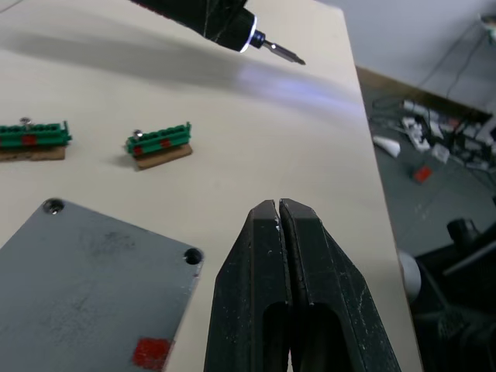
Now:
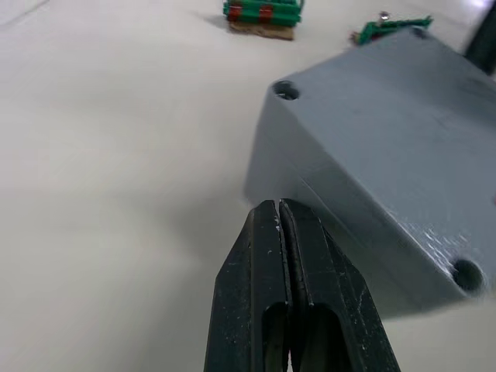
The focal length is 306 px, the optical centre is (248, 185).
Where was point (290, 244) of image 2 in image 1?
on the gripper
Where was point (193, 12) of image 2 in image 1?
out of view
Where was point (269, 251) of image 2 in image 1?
on the gripper
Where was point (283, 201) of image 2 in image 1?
on the gripper
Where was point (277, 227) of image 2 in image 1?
on the gripper
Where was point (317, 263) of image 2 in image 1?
on the gripper
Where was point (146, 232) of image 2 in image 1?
out of view
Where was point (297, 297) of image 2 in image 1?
on the gripper
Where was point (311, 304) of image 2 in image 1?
on the gripper
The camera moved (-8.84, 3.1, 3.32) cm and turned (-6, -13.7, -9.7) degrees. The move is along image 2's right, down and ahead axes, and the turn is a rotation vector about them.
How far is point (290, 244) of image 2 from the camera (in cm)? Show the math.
Match in image 1: it moves with the camera, so can't triangulate
Estimated depth: about 7.2 cm
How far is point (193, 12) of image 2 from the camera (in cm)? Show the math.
Match in image 1: out of view, so can't triangulate
Estimated depth: about 19.4 cm
